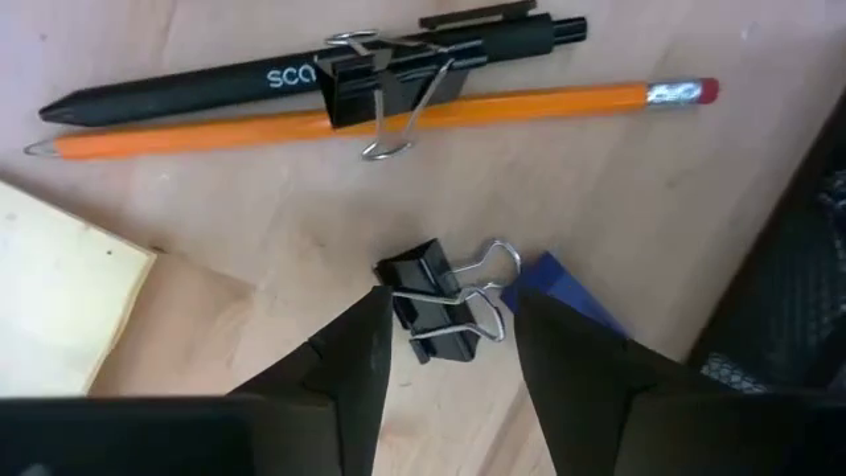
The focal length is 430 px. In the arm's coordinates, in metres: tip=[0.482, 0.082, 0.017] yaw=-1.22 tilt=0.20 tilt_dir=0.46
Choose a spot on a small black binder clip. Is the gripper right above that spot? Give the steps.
Small black binder clip: pixel (430, 295)
Going straight down, the gripper lands at: (459, 295)
Offset right in the picture: about -0.009 m
Offset up in the picture: about 0.000 m
Picture right, in the arm's axes = (cos(yaw), sin(yaw)) = (cos(-1.22), sin(-1.22)) = (0.344, -0.939)
Picture up, in the arm's axes = (-sin(yaw), cos(yaw)) = (0.939, 0.344)
Move = offset right * picture right + offset up * picture up = -0.009 * (0.344, -0.939) + 0.000 * (0.939, 0.344) = (-0.003, 0.008) m
Goal = tip + move = (0.482, 0.082) + (-0.003, 0.008) = (0.479, 0.090) m
Length of the move = sqrt((-0.003)^2 + 0.008^2) = 0.009 m
Lined up (within 0.02 m)? 0.009 < 0.02, so yes
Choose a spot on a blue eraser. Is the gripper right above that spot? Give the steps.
Blue eraser: pixel (547, 278)
Going straight down, the gripper lands at: (459, 295)
Offset right in the picture: about 0.025 m
Offset up in the picture: about 0.005 m
Picture right, in the arm's axes = (cos(yaw), sin(yaw)) = (cos(-1.22), sin(-1.22)) = (0.344, -0.939)
Picture up, in the arm's axes = (-sin(yaw), cos(yaw)) = (0.939, 0.344)
Move = offset right * picture right + offset up * picture up = 0.025 * (0.344, -0.939) + 0.005 * (0.939, 0.344) = (0.013, -0.022) m
Goal = tip + move = (0.482, 0.082) + (0.013, -0.022) = (0.495, 0.060) m
Length of the move = sqrt(0.013^2 + (-0.022)^2) = 0.026 m
Lined up (within 0.02 m)? 0.026 >= 0.02, so no
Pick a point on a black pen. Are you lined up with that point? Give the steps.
Black pen: pixel (524, 35)
Going straight down, the gripper lands at: (459, 295)
Offset right in the picture: about 0.015 m
Offset up in the picture: about 0.069 m
Picture right, in the arm's axes = (cos(yaw), sin(yaw)) = (cos(-1.22), sin(-1.22)) = (0.344, -0.939)
Picture up, in the arm's axes = (-sin(yaw), cos(yaw)) = (0.939, 0.344)
Move = offset right * picture right + offset up * picture up = 0.015 * (0.344, -0.939) + 0.069 * (0.939, 0.344) = (0.070, 0.010) m
Goal = tip + move = (0.482, 0.082) + (0.070, 0.010) = (0.552, 0.092) m
Length of the move = sqrt(0.070^2 + 0.010^2) = 0.071 m
Lined up (within 0.02 m)? 0.071 >= 0.02, so no
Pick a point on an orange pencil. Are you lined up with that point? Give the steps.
Orange pencil: pixel (612, 98)
Going straight down, the gripper lands at: (459, 295)
Offset right in the picture: about 0.040 m
Offset up in the picture: about 0.055 m
Picture right, in the arm's axes = (cos(yaw), sin(yaw)) = (cos(-1.22), sin(-1.22)) = (0.344, -0.939)
Picture up, in the arm's axes = (-sin(yaw), cos(yaw)) = (0.939, 0.344)
Move = offset right * picture right + offset up * picture up = 0.040 * (0.344, -0.939) + 0.055 * (0.939, 0.344) = (0.065, -0.019) m
Goal = tip + move = (0.482, 0.082) + (0.065, -0.019) = (0.547, 0.063) m
Length of the move = sqrt(0.065^2 + (-0.019)^2) = 0.068 m
Lined up (within 0.02 m)? 0.068 >= 0.02, so no
